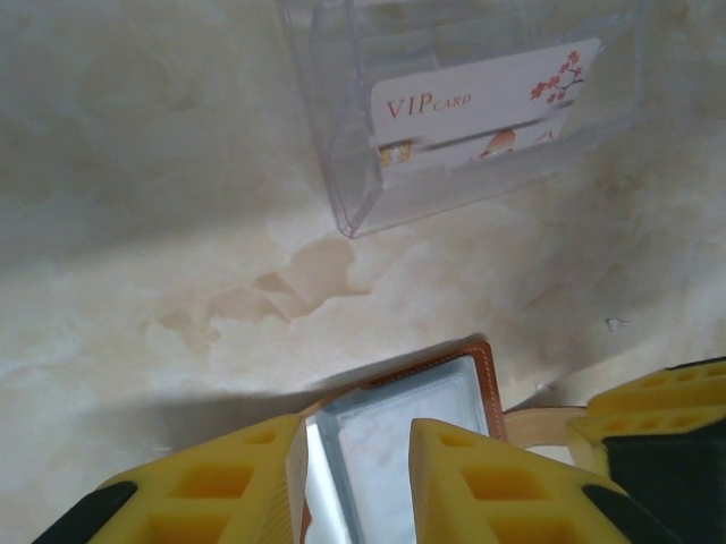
<question>Aligning with the VIP card near (488, 98). Lateral correction? Vertical correction, in centimetres? A rough figure will do. Format: JSON Positive means left and down.</question>
<answer>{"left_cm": -4, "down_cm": -6}</answer>
<question>I want to know how far the VIP card near (488, 98) is from the camera. Report lengths in centimetres. A rough figure will do. Format: JSON</question>
<answer>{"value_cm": 15}</answer>
<question>Sideways move to line up with the tan stain near (306, 278), please. Report lengths in centimetres. A rough figure will do. Format: JSON Positive means left.</question>
<answer>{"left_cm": 2}</answer>
<question>Depth of the tan stain near (306, 278) from the viewer, in centimetres? A rough figure will do. Format: JSON</question>
<answer>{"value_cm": 17}</answer>
